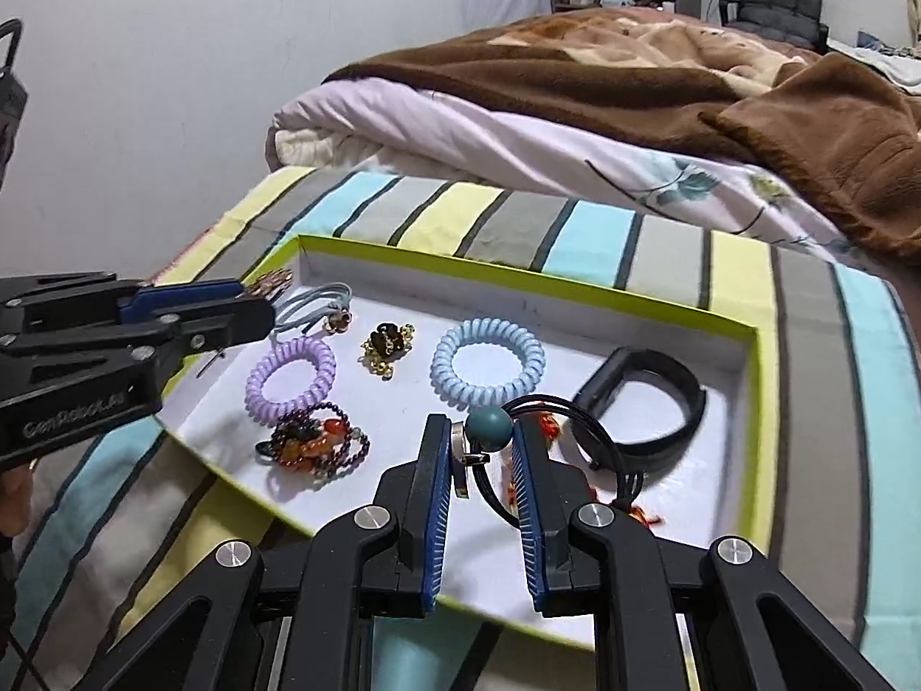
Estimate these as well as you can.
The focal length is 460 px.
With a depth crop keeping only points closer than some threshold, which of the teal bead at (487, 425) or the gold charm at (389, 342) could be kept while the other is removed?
the teal bead
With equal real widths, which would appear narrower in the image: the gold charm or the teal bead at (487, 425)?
the gold charm
